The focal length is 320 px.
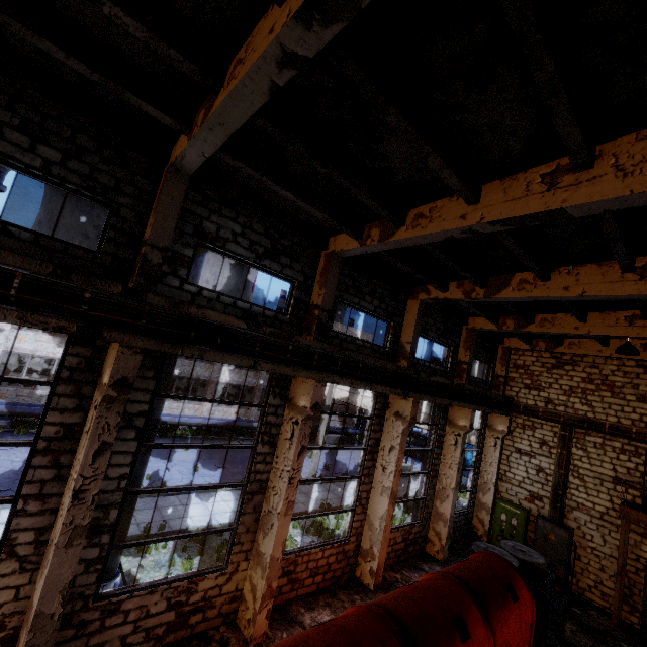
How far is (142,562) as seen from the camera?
33.8 feet

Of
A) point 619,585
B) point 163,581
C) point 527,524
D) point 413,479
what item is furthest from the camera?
point 413,479

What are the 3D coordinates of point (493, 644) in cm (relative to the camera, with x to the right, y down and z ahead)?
(403, 759, 765)

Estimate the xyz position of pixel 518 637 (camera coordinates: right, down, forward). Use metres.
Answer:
(5.25, 8.48, 8.73)

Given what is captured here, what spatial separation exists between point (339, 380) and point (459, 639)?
20.3 ft

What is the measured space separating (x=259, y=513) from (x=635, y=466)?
15.2 meters

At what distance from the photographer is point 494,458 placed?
16750 millimetres

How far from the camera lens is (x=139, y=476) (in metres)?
7.68

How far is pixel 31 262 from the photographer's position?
486 cm

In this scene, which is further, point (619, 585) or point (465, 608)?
point (619, 585)

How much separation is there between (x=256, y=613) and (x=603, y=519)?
14570mm

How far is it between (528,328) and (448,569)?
926cm

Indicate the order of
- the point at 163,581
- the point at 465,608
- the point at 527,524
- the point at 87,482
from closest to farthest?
the point at 87,482
the point at 163,581
the point at 465,608
the point at 527,524

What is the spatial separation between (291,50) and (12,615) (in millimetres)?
9721

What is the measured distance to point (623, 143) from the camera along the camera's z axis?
4703mm

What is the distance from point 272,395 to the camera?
877 centimetres

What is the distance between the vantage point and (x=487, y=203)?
239 inches

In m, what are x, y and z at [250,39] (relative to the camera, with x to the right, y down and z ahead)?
(-0.94, -3.65, 4.17)

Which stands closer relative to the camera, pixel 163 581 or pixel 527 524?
pixel 163 581

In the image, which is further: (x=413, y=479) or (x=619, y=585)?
(x=413, y=479)

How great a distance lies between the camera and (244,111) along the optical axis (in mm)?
4586

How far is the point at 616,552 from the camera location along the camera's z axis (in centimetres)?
1305

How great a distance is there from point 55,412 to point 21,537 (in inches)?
85.0
